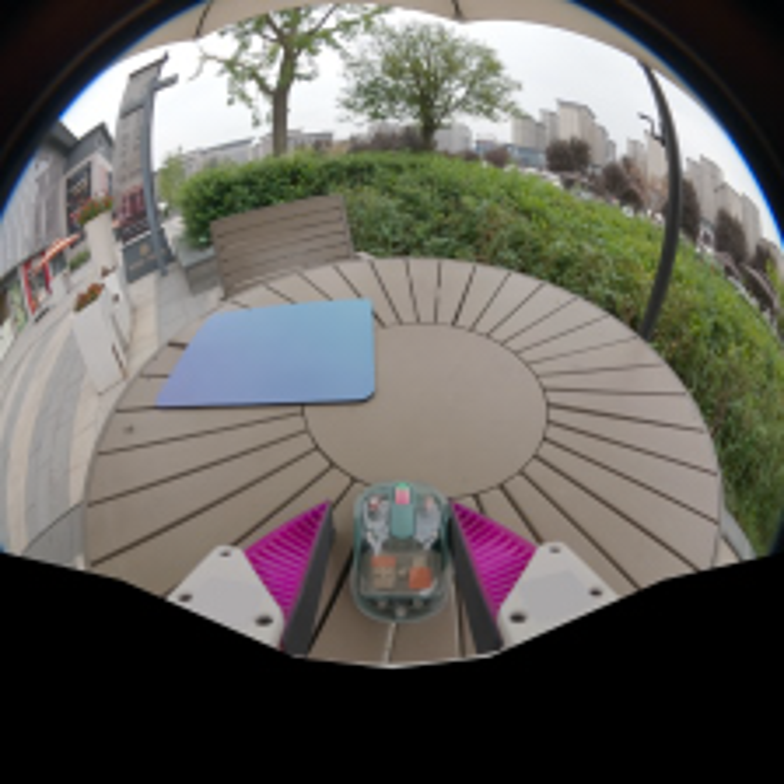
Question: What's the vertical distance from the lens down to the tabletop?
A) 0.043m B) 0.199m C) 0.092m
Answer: B)

